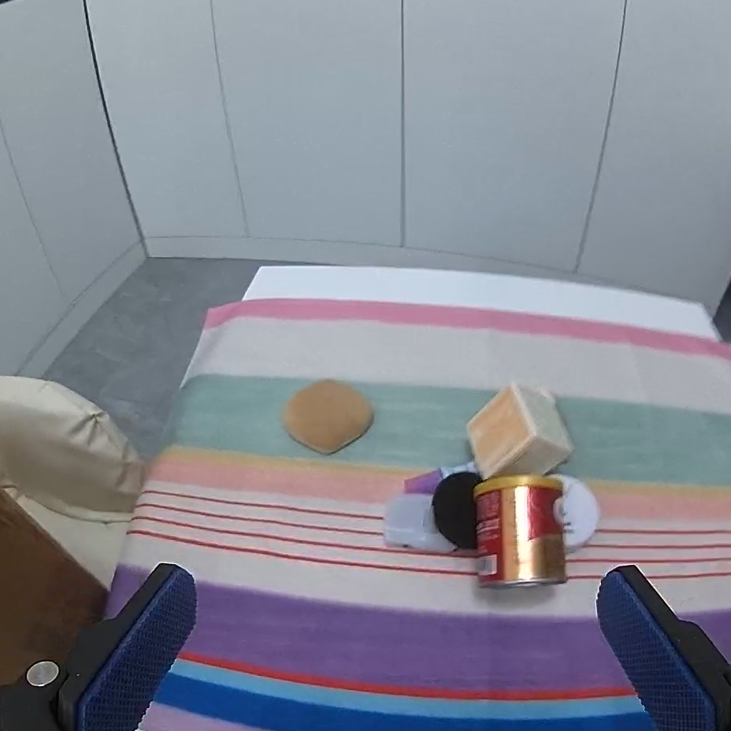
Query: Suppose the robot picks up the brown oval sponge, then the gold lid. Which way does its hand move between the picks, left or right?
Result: right
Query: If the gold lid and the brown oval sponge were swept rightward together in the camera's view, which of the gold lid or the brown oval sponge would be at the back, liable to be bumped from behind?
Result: the brown oval sponge
